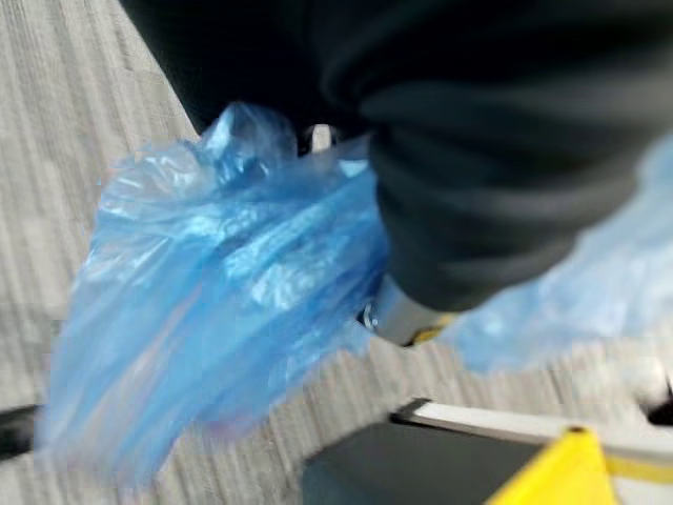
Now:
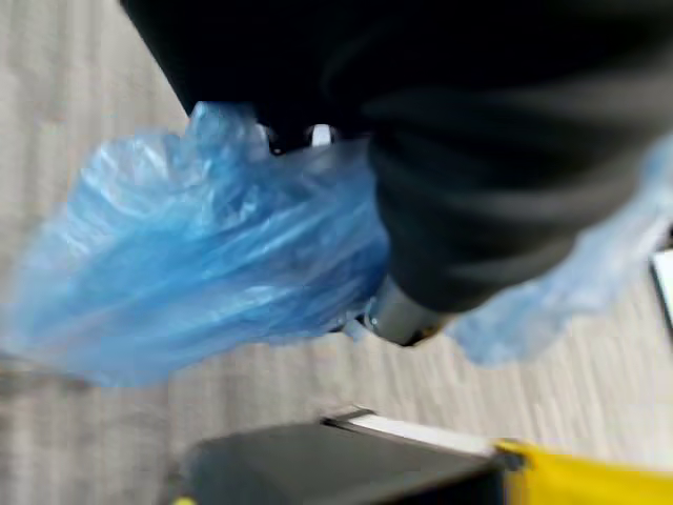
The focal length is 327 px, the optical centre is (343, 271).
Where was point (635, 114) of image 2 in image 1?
on the gripper
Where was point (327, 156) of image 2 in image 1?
moved
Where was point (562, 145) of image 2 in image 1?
on the gripper
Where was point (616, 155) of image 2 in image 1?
on the gripper
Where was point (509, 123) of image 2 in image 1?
on the gripper
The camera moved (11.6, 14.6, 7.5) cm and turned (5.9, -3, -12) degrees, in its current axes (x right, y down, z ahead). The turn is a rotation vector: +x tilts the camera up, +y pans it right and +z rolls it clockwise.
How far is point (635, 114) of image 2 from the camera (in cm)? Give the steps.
Match in image 1: it moves with the camera, so can't triangulate
Depth by eye ≈ 4.7 cm
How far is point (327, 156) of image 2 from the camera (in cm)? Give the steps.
Match in image 1: it moved, so can't triangulate
Depth by eye ≈ 10.0 cm
